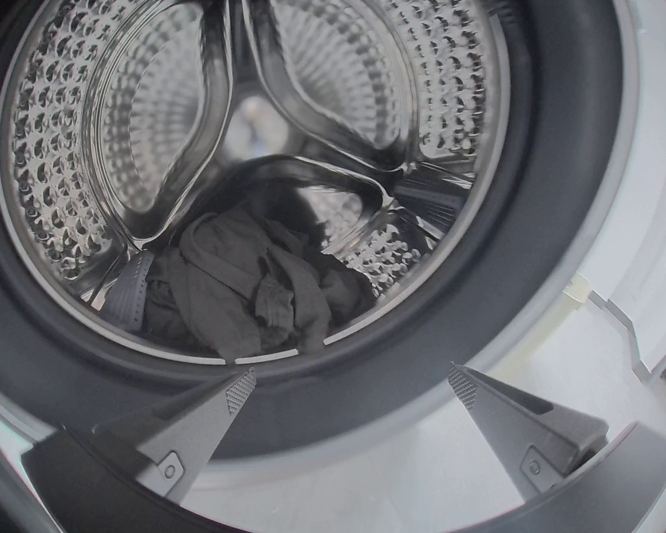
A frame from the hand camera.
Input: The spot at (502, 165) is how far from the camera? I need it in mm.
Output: Measured from the camera, the spot at (502, 165) is 102 mm away.
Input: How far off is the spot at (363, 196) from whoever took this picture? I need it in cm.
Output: The z-distance from the camera to the spot at (363, 196) is 34.4 cm.
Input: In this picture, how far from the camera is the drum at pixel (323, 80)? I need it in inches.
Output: In camera coordinates, the drum at pixel (323, 80) has a depth of 8.1 in.
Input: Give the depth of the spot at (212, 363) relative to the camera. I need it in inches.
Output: The spot at (212, 363) has a depth from the camera of 5.1 in.
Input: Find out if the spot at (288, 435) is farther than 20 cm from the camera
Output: No.
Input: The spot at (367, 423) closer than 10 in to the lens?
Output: Yes.
